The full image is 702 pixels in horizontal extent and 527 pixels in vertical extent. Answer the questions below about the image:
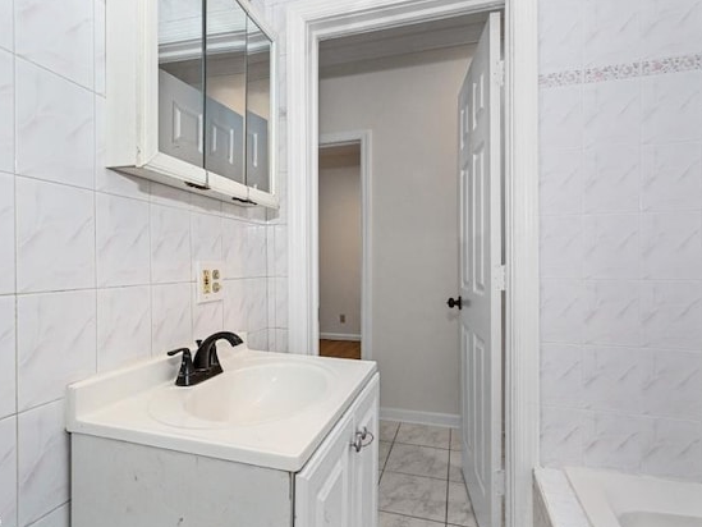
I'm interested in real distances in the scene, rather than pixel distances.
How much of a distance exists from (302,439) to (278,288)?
0.95m

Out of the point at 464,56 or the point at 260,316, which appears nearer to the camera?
the point at 260,316

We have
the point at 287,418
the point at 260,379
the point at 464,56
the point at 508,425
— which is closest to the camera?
the point at 287,418

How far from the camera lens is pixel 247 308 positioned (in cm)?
140

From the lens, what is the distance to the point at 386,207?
106 inches

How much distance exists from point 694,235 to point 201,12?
162 centimetres

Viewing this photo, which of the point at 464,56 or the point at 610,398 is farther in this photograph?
the point at 464,56

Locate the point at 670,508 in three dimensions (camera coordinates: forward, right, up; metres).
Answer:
(1.15, 0.94, -0.72)

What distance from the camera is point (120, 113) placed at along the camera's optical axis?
32.8 inches

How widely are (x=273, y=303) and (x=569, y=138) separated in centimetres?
123

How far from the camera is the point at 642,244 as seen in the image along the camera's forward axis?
1.25 meters

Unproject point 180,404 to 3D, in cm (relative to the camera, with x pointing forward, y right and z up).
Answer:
(83, -37, -31)

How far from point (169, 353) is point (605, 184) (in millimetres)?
1416

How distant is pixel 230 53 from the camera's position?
1.19 meters

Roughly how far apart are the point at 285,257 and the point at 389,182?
1390 mm

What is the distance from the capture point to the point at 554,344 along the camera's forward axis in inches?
52.0

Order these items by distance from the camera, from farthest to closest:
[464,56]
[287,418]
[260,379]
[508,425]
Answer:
[464,56], [508,425], [260,379], [287,418]

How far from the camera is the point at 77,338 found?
30.2 inches

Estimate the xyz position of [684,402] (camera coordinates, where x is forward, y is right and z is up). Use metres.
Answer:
(1.23, 1.06, -0.44)

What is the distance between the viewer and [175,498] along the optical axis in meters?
0.65

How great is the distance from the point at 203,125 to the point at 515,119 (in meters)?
1.02

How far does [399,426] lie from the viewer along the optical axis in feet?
8.52

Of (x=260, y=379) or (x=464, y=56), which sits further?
(x=464, y=56)
